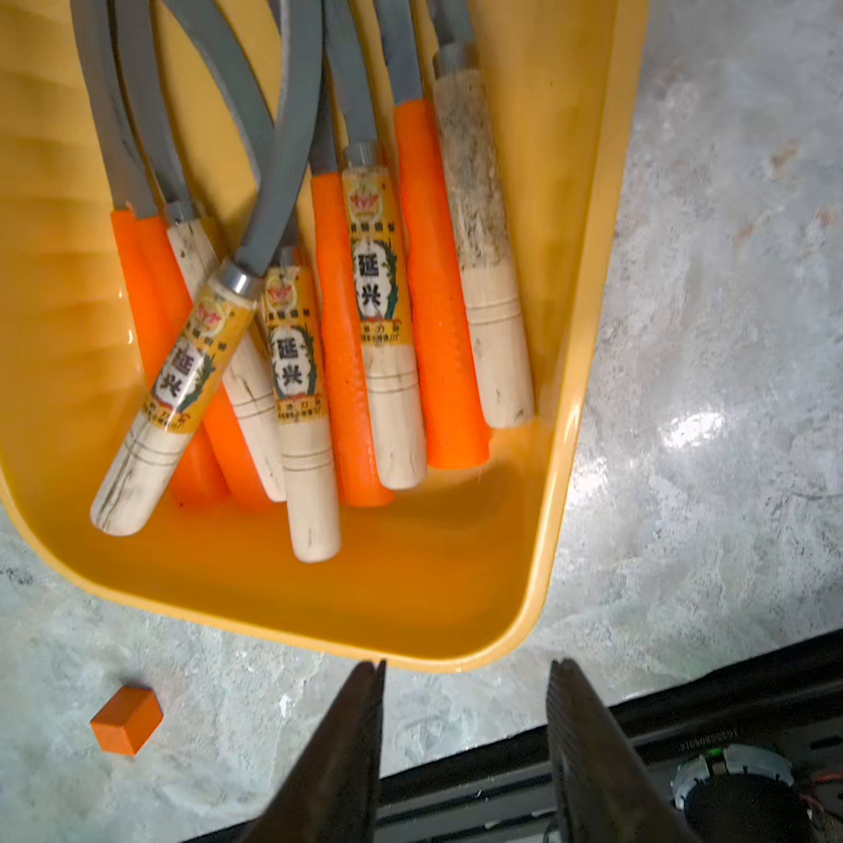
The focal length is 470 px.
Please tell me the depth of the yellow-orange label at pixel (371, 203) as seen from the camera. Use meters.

I'd say 0.186m.

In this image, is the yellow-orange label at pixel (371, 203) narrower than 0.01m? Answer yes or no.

no

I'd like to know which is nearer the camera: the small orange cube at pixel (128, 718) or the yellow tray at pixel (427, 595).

It's the yellow tray.

